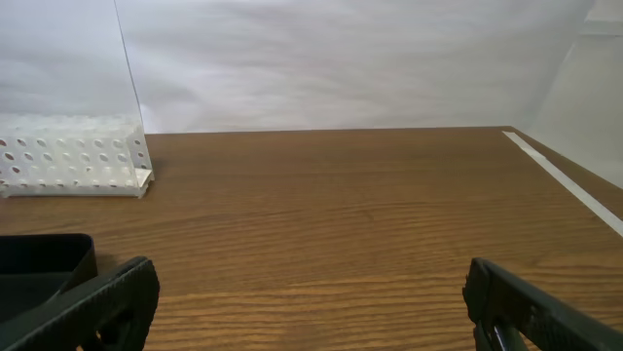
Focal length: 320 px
How far ahead, along the approach direction, is the white rack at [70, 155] from the gripper fingers?
[1] 14 centimeters
[2] 27 centimeters
[3] 7 centimeters
[2] 27 centimeters
Sideways, where's the white rack compared to the fingertips?
[1] 33 centimeters to the right
[2] 33 centimeters to the left
[2] 33 centimeters to the left
